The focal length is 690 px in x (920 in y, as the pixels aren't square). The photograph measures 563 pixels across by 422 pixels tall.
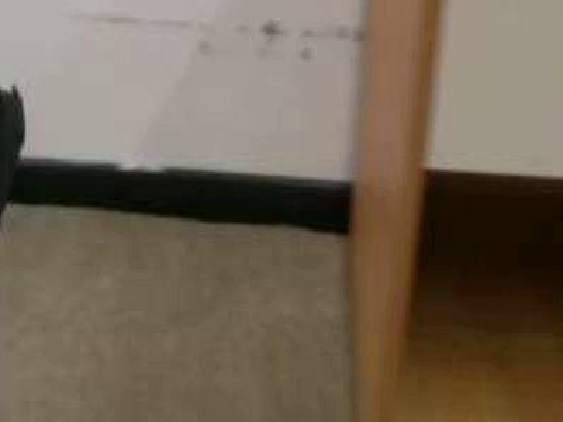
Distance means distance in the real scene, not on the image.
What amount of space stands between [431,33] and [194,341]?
422 mm

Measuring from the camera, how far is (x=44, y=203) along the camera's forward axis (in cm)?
87.7

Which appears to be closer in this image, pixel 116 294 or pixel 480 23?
pixel 480 23

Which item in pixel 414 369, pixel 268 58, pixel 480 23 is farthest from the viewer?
pixel 268 58

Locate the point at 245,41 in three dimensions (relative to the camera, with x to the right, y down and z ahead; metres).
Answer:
(-0.041, -0.147, 0.784)

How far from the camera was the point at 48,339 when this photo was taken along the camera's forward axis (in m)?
0.74

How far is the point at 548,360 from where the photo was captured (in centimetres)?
68.6

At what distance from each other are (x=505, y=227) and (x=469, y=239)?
50 mm

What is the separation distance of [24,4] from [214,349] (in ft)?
1.19

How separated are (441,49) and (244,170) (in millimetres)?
456

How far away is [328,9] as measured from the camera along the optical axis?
765 millimetres

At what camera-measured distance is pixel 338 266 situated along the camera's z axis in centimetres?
85.7

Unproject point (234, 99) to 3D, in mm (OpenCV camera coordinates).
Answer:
(-56, -101, 817)

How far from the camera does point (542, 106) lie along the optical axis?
446 millimetres

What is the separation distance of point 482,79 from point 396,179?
0.333 feet

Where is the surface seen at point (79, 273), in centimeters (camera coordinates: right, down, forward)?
(-23.6, 5.4, 80.7)

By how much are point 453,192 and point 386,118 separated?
28.9 centimetres

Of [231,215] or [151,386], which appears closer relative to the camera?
[151,386]

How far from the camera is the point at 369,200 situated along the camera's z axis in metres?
0.67

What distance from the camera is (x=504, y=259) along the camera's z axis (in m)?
0.77

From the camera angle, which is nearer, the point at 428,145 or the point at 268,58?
the point at 428,145

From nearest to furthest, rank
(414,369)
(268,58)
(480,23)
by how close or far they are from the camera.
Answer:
(480,23), (414,369), (268,58)

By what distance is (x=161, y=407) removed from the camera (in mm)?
700
